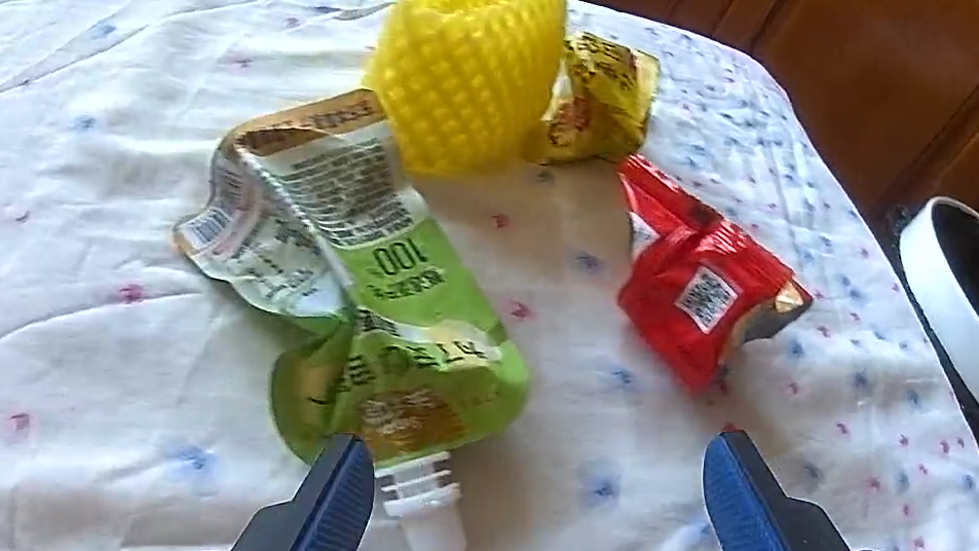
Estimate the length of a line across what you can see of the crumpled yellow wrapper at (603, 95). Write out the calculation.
Real span ≈ 5.8 cm
Edge pixels: (583, 160), (619, 45)
Span in pixels = sqrt((619 - 583)^2 + (160 - 45)^2) = 121 px
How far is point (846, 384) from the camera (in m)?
0.275
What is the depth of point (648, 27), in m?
0.446
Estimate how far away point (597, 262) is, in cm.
27.0
